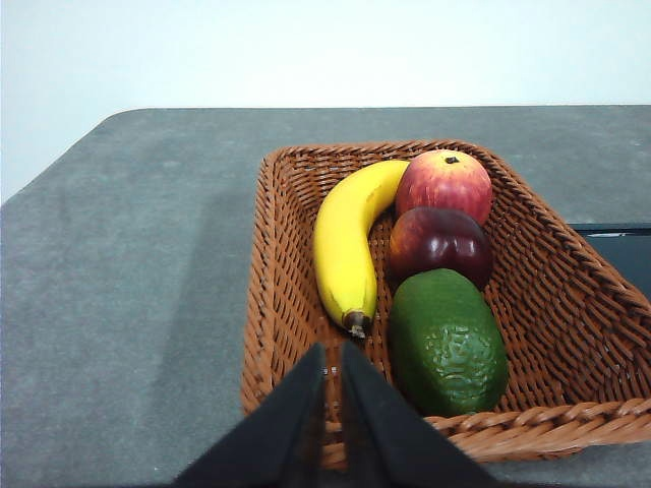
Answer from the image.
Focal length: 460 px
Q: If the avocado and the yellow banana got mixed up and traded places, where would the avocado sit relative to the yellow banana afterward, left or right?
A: Left.
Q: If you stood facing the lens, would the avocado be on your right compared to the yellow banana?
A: No.
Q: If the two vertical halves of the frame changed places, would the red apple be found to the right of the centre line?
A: No.
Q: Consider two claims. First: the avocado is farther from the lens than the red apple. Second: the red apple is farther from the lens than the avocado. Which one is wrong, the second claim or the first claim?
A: The first claim.
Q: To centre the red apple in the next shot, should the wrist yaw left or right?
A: Right.
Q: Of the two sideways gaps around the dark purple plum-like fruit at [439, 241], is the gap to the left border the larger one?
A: Yes.
